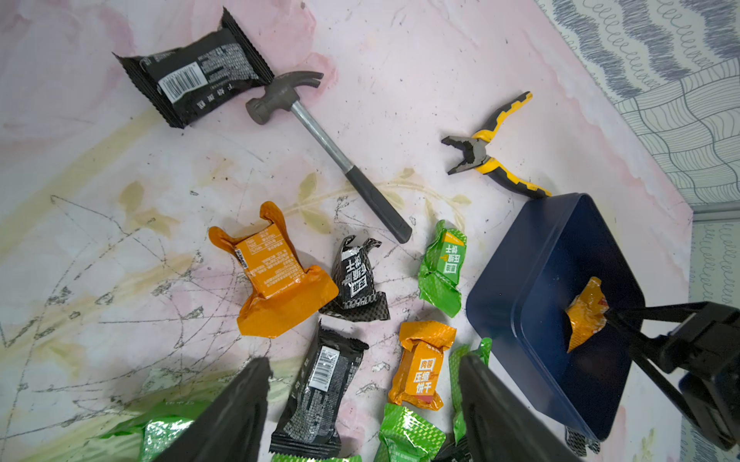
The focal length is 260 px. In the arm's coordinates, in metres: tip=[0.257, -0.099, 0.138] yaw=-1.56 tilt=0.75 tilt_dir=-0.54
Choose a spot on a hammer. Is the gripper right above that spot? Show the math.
Hammer: pixel (281, 97)
Going straight down, the gripper lands at: (303, 321)
Gap right in the image ≈ -0.021 m
Gap up in the image ≈ 0.156 m
Image right, in the arm's axes = (cos(yaw), sin(yaw)) = (cos(-1.56), sin(-1.56)) = (0.011, -1.000)
Image up, in the arm's axes = (-sin(yaw), cos(yaw)) = (1.000, 0.011)
Move = gap right × image right + gap up × image up = -0.021 × (0.011, -1.000) + 0.156 × (1.000, 0.011) = (0.156, 0.023) m
Target = tip + move = (0.257, -0.099) + (0.156, 0.023) = (0.413, -0.076) m
Distance to move = √(0.156² + 0.023²) = 0.158 m
Lined up (within 0.02 m)? 0.158 ≥ 0.02, so no
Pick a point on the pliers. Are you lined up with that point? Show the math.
Pliers: pixel (479, 161)
Going straight down, the gripper lands at: (303, 321)
Gap right in the image ≈ 0.187 m
Gap up in the image ≈ 0.143 m
Image right, in the arm's axes = (cos(yaw), sin(yaw)) = (cos(-1.56), sin(-1.56)) = (0.011, -1.000)
Image up, in the arm's axes = (-sin(yaw), cos(yaw)) = (1.000, 0.011)
Move = gap right × image right + gap up × image up = 0.187 × (0.011, -1.000) + 0.143 × (1.000, 0.011) = (0.145, -0.185) m
Target = tip + move = (0.257, -0.099) + (0.145, -0.185) = (0.402, -0.284) m
Distance to move = √(0.145² + (-0.185)²) = 0.235 m
Lined up (within 0.02 m)? 0.235 ≥ 0.02, so no
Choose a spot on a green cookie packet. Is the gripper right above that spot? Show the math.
Green cookie packet: pixel (443, 260)
Going straight down, the gripper lands at: (303, 321)
Gap right in the image ≈ 0.130 m
Gap up in the image ≈ 0.042 m
Image right, in the arm's axes = (cos(yaw), sin(yaw)) = (cos(-1.56), sin(-1.56)) = (0.011, -1.000)
Image up, in the arm's axes = (-sin(yaw), cos(yaw)) = (1.000, 0.011)
Move = gap right × image right + gap up × image up = 0.130 × (0.011, -1.000) + 0.042 × (1.000, 0.011) = (0.043, -0.130) m
Target = tip + move = (0.257, -0.099) + (0.043, -0.130) = (0.300, -0.229) m
Distance to move = √(0.043² + (-0.130)²) = 0.137 m
Lined up (within 0.02 m)? 0.137 ≥ 0.02, so no
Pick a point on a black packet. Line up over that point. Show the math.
Black packet: pixel (188, 79)
Going straight down, the gripper lands at: (303, 321)
Gap right in the image ≈ -0.079 m
Gap up in the image ≈ 0.147 m
Image right, in the arm's axes = (cos(yaw), sin(yaw)) = (cos(-1.56), sin(-1.56)) = (0.011, -1.000)
Image up, in the arm's axes = (-sin(yaw), cos(yaw)) = (1.000, 0.011)
Move = gap right × image right + gap up × image up = -0.079 × (0.011, -1.000) + 0.147 × (1.000, 0.011) = (0.146, 0.081) m
Target = tip + move = (0.257, -0.099) + (0.146, 0.081) = (0.403, -0.018) m
Distance to move = √(0.146² + 0.081²) = 0.167 m
Lined up to begin with (within 0.02 m)? 0.167 ≥ 0.02, so no
